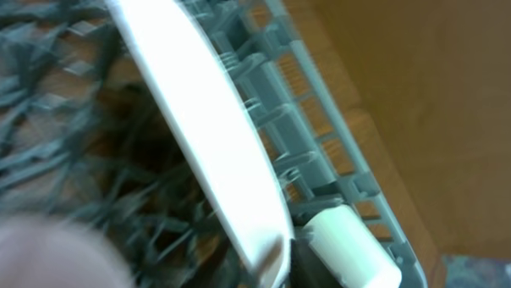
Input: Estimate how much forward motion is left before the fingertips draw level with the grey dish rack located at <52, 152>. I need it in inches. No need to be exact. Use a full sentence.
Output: The gripper's remaining advance to be level with the grey dish rack located at <52, 152> is 4 inches.
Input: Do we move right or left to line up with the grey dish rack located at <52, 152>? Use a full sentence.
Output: For alignment with the grey dish rack located at <52, 152>, the direction of travel is left.
